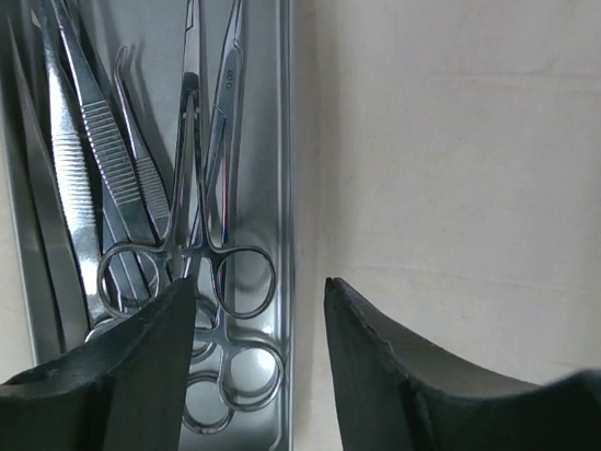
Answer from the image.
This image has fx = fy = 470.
Estimate the distance from the camera to the spot at (x=81, y=299). Roughly is fine.
=> 18 cm
Find the distance between the spot at (x=349, y=12) and the camera. Roughly is fine.
=> 17 cm
Depth estimate for the spot at (x=175, y=12), please. Roughly is fine.
=> 16 cm
Range to the spot at (x=136, y=376)? Roughly is fine.
=> 8 cm
Compute the depth difference, the spot at (x=495, y=113) minus the spot at (x=54, y=85). Roughly is fine.
=> 3 cm
how far between the spot at (x=175, y=12) and the spot at (x=81, y=299)
Roughly is fine.
=> 11 cm
